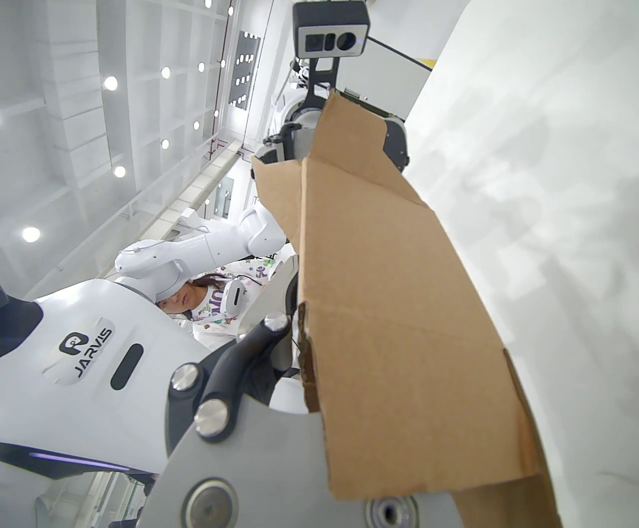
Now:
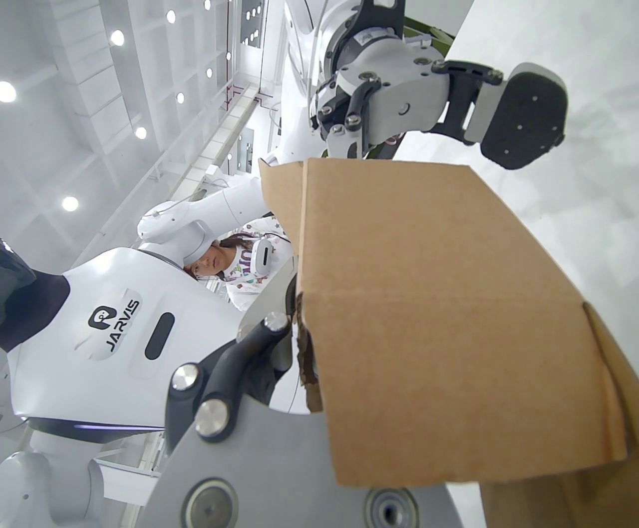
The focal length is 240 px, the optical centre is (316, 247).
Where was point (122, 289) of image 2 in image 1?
[96, 317]
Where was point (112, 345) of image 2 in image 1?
[80, 371]
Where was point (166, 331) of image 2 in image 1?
[134, 362]
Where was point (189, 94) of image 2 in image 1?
[174, 141]
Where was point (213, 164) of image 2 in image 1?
[190, 207]
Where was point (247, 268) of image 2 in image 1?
[217, 308]
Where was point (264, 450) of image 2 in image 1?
on the gripper
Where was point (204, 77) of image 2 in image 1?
[191, 129]
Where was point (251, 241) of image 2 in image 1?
[224, 281]
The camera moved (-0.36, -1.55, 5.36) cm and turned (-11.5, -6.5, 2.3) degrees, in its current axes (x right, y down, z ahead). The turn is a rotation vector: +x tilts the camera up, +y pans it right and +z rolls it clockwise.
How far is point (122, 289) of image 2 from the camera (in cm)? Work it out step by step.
Match in image 1: (96, 317)
Lens distortion: too large to triangulate
Depth by eye ~ 33.5 cm
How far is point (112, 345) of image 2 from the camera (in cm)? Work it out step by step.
Match in image 1: (80, 371)
Lens distortion: too large to triangulate
Depth by eye ~ 29.2 cm
